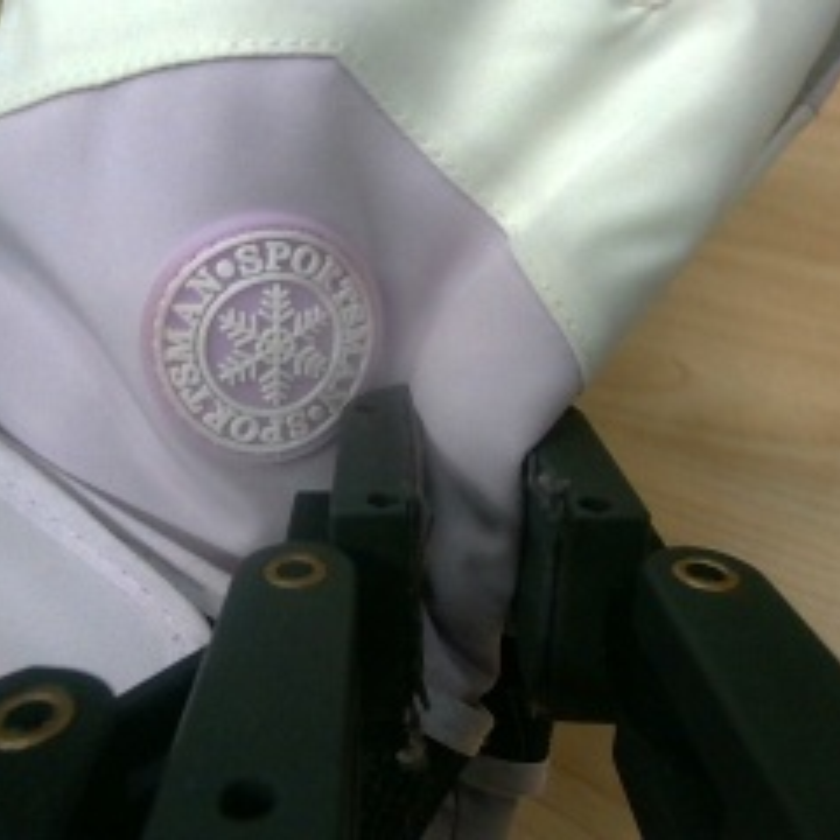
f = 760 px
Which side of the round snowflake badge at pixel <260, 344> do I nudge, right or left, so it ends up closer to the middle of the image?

left

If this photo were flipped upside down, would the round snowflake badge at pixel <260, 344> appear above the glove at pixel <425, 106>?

yes

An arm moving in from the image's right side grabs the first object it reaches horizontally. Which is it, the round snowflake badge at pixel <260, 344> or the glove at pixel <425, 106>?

the glove

